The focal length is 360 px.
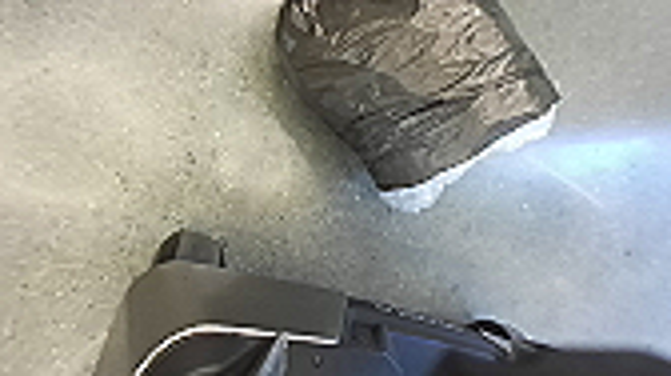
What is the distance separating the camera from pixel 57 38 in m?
0.451

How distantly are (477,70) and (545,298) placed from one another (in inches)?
28.60

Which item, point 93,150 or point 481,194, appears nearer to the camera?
point 93,150

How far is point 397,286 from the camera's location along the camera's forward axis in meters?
0.674

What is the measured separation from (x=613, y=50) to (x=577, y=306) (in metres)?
0.657

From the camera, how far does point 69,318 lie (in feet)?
1.579

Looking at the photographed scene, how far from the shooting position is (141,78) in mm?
489

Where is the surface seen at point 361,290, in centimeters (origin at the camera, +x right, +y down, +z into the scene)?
(4.6, 18.0, 63.9)

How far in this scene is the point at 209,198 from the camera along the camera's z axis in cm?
53.0

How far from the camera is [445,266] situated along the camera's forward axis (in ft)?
2.389

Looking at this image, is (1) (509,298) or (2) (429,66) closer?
(2) (429,66)

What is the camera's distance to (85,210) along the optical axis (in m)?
0.479

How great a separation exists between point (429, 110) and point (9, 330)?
58.2 centimetres

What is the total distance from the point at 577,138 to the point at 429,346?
0.735 meters

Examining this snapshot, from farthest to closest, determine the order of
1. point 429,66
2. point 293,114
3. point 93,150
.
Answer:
point 293,114 > point 93,150 > point 429,66

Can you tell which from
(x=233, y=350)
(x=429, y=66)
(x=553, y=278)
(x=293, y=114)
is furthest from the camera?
(x=553, y=278)

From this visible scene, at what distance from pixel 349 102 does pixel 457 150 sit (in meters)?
0.136

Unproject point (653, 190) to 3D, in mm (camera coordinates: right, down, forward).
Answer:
(911, 5, 1038)

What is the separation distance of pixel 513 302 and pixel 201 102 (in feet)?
2.553

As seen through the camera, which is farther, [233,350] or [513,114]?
[513,114]

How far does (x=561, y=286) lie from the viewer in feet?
2.962

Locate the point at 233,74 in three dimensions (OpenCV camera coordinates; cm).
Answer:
(-14.9, -16.8, 53.2)

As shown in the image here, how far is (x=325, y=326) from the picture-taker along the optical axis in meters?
0.336
